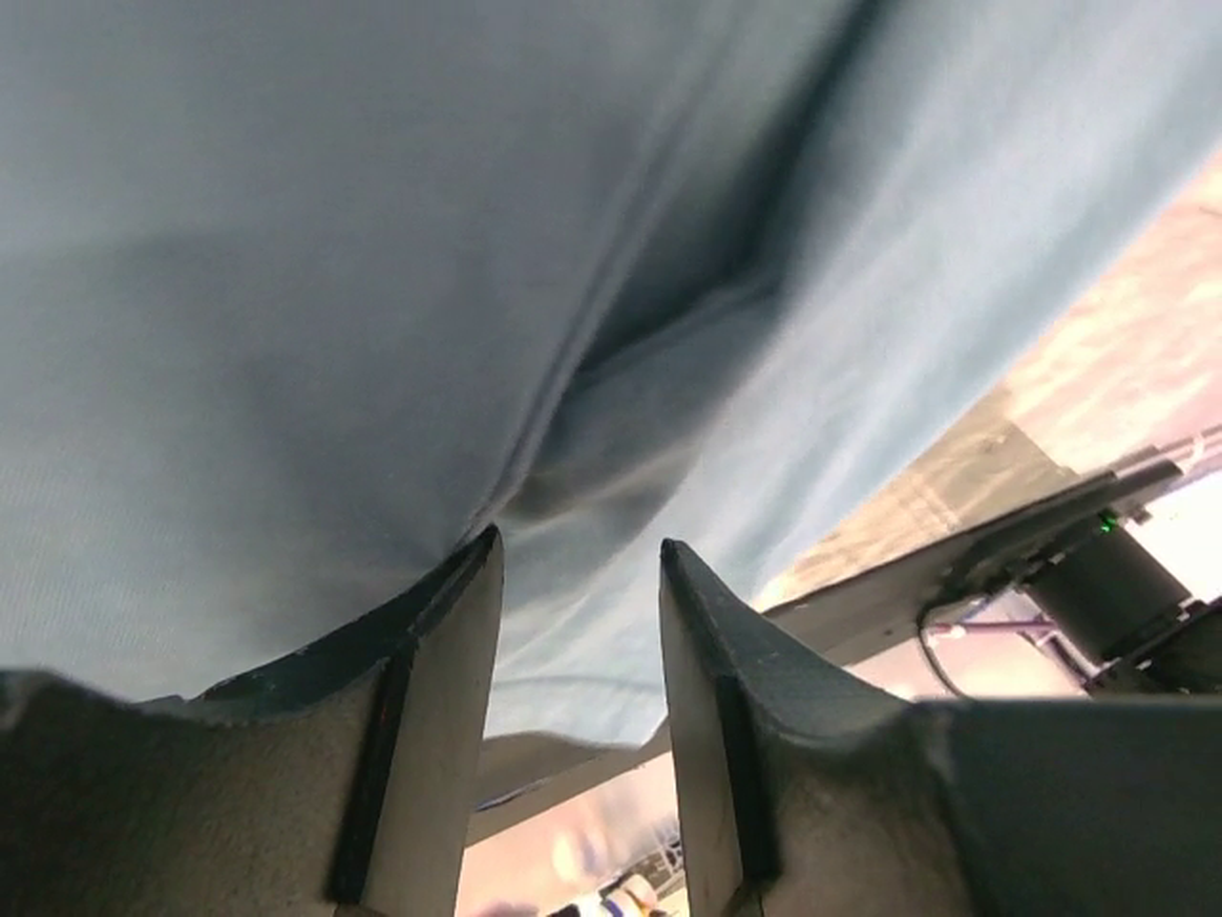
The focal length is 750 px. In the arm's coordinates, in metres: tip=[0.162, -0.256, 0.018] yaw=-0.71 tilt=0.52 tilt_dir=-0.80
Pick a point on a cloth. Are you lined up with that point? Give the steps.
Cloth: pixel (375, 277)
Spot straight below the gripper: (561, 523)
Offset right in the picture: about -0.020 m
Offset up in the picture: about 0.070 m
Picture right, in the arm's axes = (cos(yaw), sin(yaw)) = (cos(-0.71), sin(-0.71)) = (0.758, -0.652)
Picture up, in the arm's axes = (-sin(yaw), cos(yaw)) = (0.652, 0.758)
Move = offset right * picture right + offset up * picture up = -0.020 * (0.758, -0.652) + 0.070 * (0.652, 0.758) = (0.030, 0.066) m
Goal = tip + move = (0.162, -0.256) + (0.030, 0.066) = (0.192, -0.190) m
Distance to move = sqrt(0.030^2 + 0.066^2) = 0.072 m
Lined up (within 0.02 m)? 0.072 >= 0.02, so no
